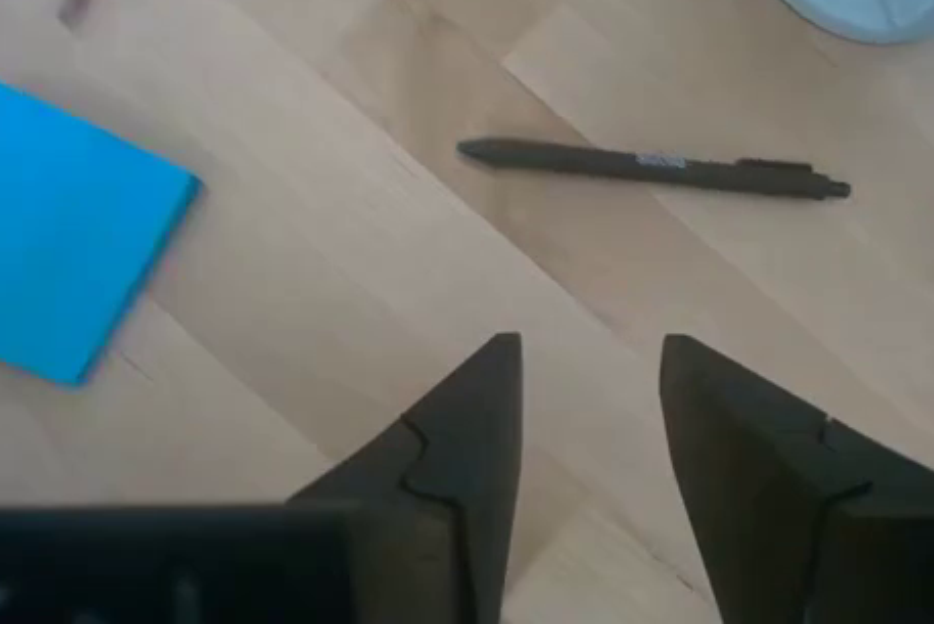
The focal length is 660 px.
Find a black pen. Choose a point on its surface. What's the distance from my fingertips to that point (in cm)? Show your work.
Where the fingertips would meet: pixel (610, 370), depth ≈ 10.9 cm
Black pen: pixel (757, 174), depth ≈ 24.2 cm
Forward = object depth - fingertip depth = 24.2 - 10.9 = 13.3 cm
Right of the fingertips ≈ 6.7 cm
Down from the fingertips ≈ -4.9 cm
Total distance = √(forward² + right² + down²) = √(13.3² + 6.7² + (-4.9)²) = 15.7 cm
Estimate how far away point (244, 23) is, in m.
0.237
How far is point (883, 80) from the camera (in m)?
0.263
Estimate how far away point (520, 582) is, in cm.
21.3
